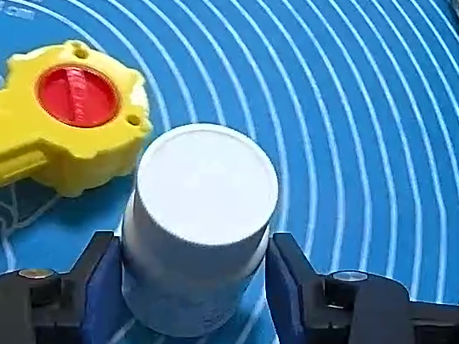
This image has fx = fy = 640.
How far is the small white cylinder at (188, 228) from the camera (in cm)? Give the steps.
Actual size ≈ 3.0 cm
Edges: (125, 213), (265, 248)
Size in pixels = √((265 - 125)² + (248 - 213)²) = 144 px
Depth = focal length · actual size / size in pixels = 640 · 3.0 / 144 = 13.3 cm
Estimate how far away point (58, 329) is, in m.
0.093
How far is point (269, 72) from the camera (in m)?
0.240
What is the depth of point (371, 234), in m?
0.208
